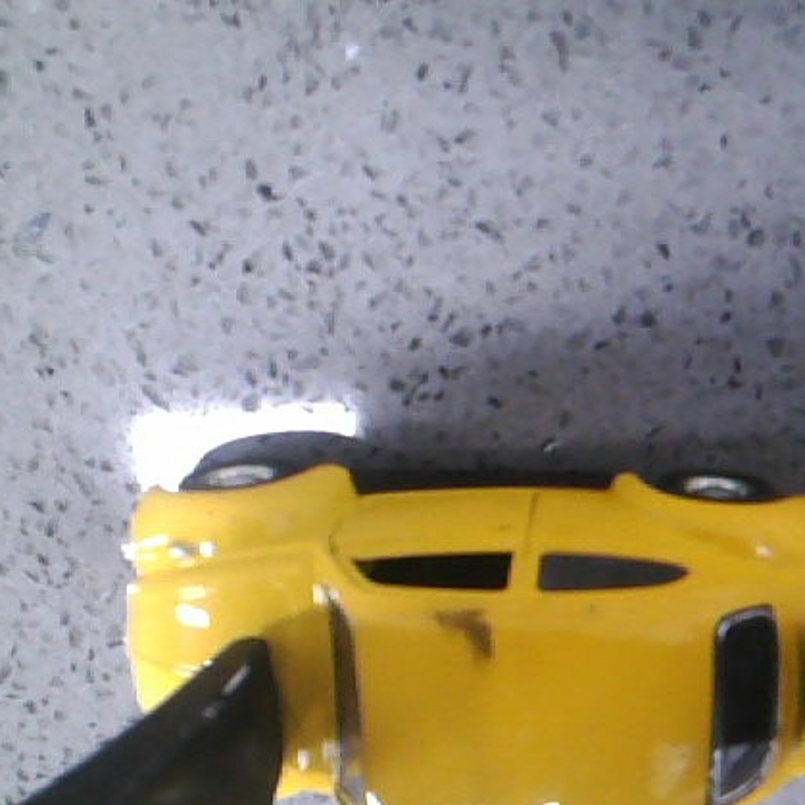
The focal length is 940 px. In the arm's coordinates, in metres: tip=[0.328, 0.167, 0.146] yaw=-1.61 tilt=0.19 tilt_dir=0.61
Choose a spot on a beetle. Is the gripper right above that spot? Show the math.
Beetle: pixel (527, 673)
Where the gripper would land: (562, 698)
Error right in the picture ~ -0.003 m
Error up in the picture ~ 0.006 m
Picture right, in the arm's axes = (cos(yaw), sin(yaw)) = (cos(-1.61), sin(-1.61)) = (-0.039, -0.999)
Picture up, in the arm's axes = (-sin(yaw), cos(yaw)) = (0.999, -0.039)
Move = error right * picture right + error up * picture up = -0.003 * (-0.039, -0.999) + 0.006 * (0.999, -0.039) = (0.006, 0.003) m
New position = tip + move = (0.328, 0.167) + (0.006, 0.003) = (0.334, 0.170) m
Distance to move = sqrt(0.006**2 + 0.003**2) = 0.007 m
Lined up (within 0.02 m)? 0.007 < 0.02, so yes
